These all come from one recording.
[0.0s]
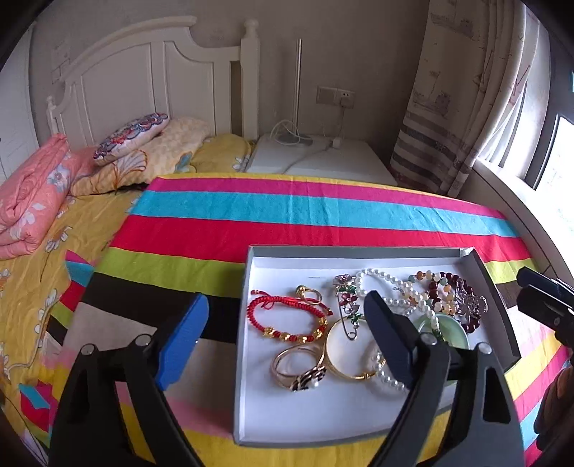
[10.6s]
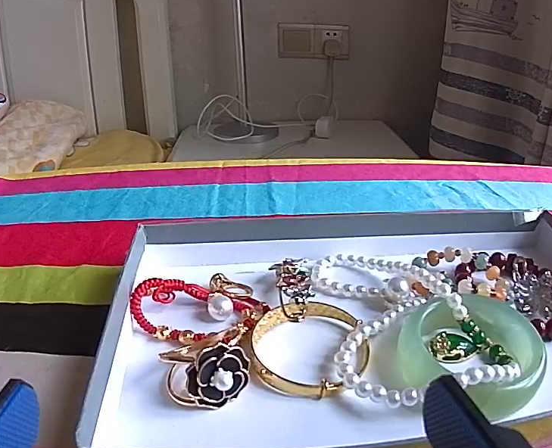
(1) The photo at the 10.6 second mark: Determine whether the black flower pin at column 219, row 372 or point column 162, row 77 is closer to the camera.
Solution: The black flower pin at column 219, row 372.
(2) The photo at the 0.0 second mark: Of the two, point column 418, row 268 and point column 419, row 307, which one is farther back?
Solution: Point column 418, row 268.
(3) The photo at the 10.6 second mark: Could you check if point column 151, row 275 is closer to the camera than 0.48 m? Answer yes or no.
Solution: Yes.
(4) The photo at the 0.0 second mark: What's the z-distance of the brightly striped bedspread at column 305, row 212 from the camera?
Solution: 0.299 m.
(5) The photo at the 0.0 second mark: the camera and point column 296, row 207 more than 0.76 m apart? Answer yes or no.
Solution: No.
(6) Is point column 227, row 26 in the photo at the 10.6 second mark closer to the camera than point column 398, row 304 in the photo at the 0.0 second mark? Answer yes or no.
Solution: No.
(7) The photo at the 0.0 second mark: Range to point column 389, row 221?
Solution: 0.297 m.
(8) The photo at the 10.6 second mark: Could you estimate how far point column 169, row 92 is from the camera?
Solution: 1.079 m.
